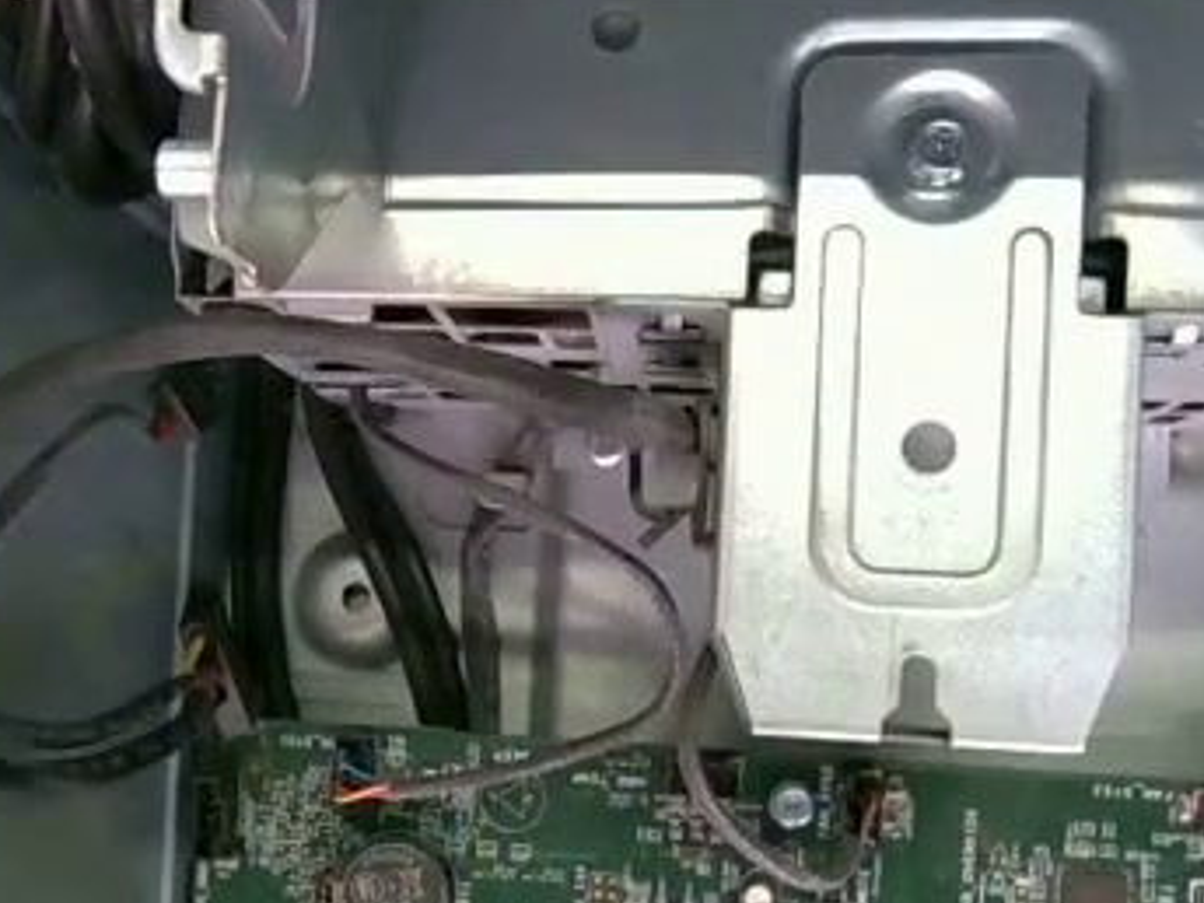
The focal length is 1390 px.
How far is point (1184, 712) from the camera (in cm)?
25.1
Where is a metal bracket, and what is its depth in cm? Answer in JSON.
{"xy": [932, 418], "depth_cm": 16.6}
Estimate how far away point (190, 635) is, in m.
0.254
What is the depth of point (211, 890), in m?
0.262
